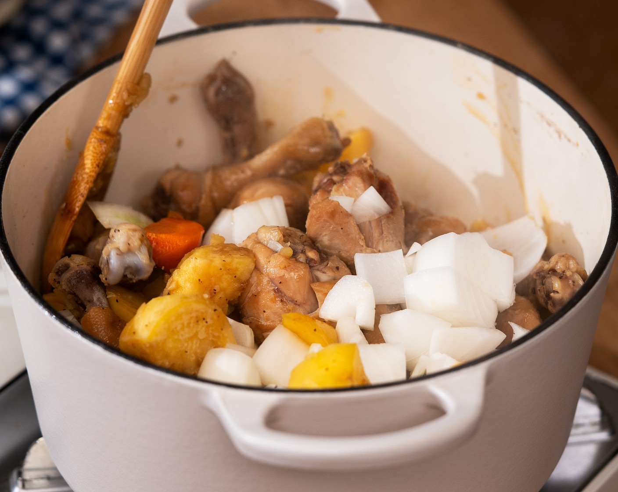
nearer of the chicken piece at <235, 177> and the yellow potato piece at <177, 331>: The yellow potato piece
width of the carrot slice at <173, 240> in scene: 2.4 cm
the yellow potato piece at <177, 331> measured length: 4.0 cm
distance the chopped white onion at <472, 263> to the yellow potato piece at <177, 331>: 12.2 cm
